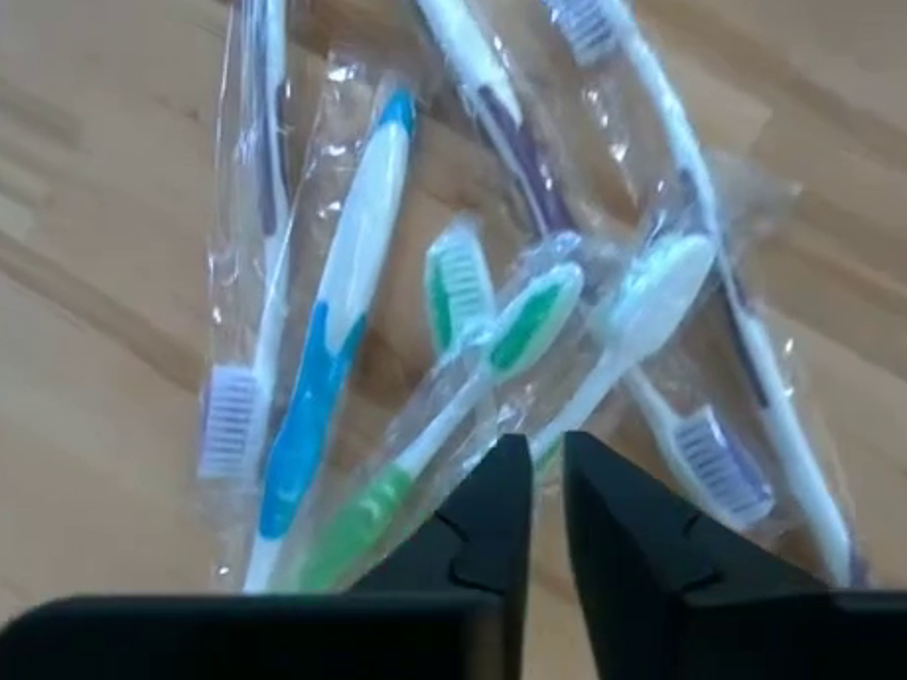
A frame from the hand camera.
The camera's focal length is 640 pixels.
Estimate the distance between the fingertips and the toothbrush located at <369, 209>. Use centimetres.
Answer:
It measures 8.6 cm.
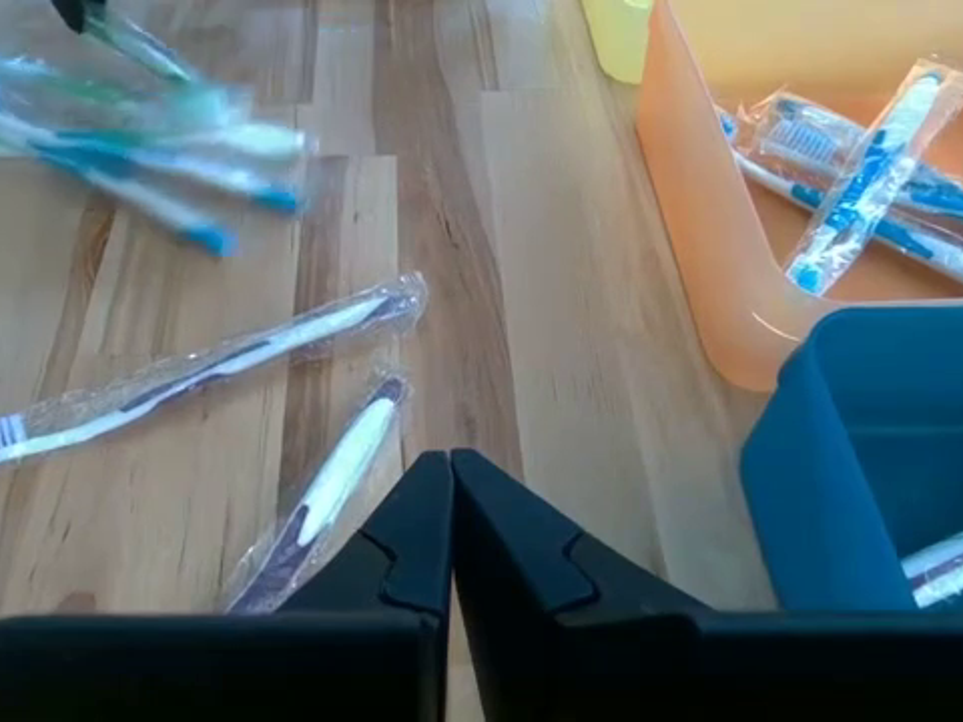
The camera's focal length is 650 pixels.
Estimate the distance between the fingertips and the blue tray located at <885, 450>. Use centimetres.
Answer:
It measures 20.5 cm.
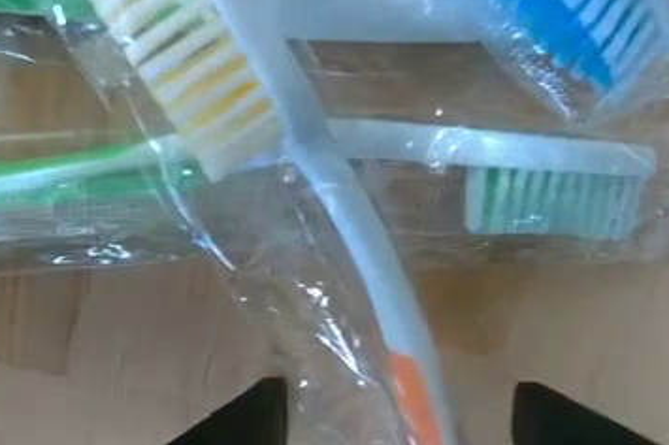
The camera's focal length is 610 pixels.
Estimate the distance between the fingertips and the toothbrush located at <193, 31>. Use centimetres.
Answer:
It measures 7.0 cm.
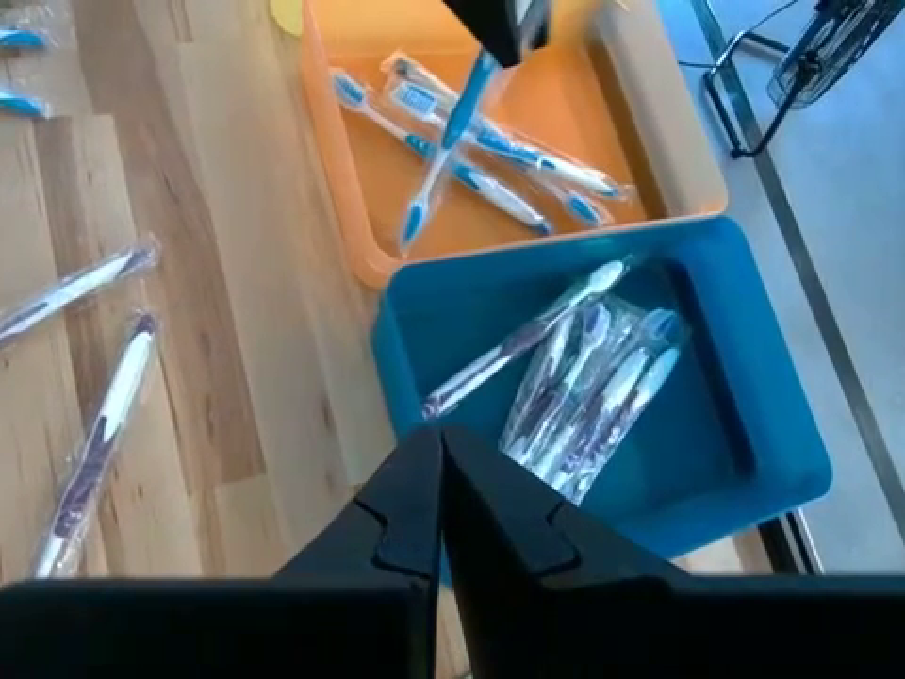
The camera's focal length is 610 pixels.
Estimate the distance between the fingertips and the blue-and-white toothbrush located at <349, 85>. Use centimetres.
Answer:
It measures 33.7 cm.
